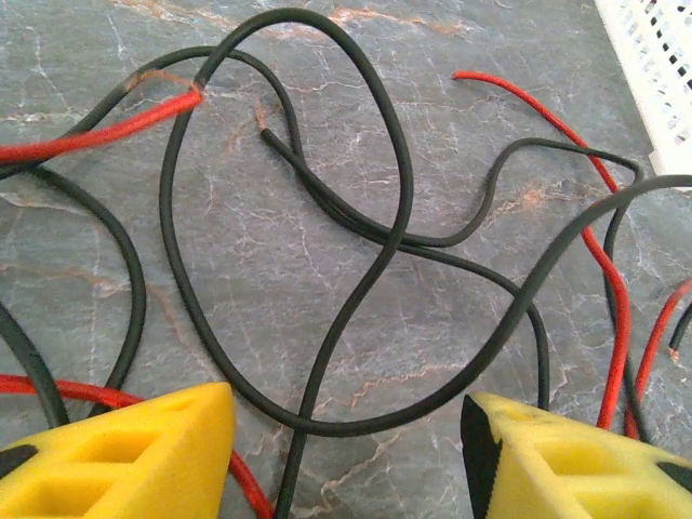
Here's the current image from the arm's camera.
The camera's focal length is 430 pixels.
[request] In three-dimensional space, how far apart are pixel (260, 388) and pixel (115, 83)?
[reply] Around 10.1 centimeters.
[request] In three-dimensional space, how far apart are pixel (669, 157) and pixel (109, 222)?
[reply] Around 26.0 centimeters.
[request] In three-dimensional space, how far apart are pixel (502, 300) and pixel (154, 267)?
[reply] Around 11.4 centimeters.
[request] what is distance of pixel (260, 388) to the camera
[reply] The depth is 10.7 centimeters.
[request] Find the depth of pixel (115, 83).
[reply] Depth: 12.8 centimeters.
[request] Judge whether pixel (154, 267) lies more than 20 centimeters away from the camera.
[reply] No
